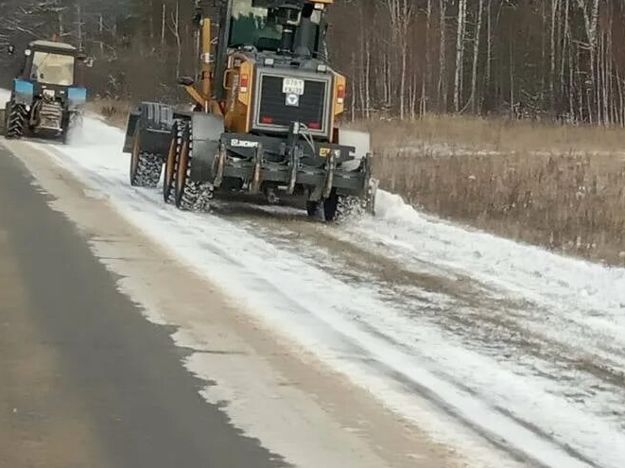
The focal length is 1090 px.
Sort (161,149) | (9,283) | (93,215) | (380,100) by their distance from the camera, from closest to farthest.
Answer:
(9,283)
(93,215)
(161,149)
(380,100)

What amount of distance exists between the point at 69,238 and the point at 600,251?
6.00m

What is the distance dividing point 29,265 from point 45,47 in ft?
82.0

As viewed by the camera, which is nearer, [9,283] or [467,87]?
[9,283]

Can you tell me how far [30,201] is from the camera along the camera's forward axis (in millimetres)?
15742

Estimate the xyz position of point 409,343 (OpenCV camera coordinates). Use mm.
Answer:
(691, 778, 7687)

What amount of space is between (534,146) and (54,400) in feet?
84.1

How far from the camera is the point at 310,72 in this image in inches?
627

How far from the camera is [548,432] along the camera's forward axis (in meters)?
5.61

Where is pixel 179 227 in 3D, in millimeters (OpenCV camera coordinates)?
(-1663, -86, 13840)

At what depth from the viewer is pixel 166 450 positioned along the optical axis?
17.4 ft

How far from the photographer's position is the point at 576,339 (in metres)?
7.89

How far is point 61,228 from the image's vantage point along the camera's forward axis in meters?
13.1

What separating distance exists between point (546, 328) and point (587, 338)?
1.33 ft

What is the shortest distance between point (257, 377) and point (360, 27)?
1798 inches

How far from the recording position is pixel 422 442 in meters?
5.45

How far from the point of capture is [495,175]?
19.9m

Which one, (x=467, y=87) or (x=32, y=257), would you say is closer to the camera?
(x=32, y=257)

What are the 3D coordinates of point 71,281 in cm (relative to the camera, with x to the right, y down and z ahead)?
(-209, 41, 968)

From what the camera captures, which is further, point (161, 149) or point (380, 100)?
point (380, 100)

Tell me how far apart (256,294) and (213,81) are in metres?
8.29

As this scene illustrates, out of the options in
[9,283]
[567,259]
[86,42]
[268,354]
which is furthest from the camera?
[86,42]

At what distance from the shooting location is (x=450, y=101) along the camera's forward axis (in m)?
52.1
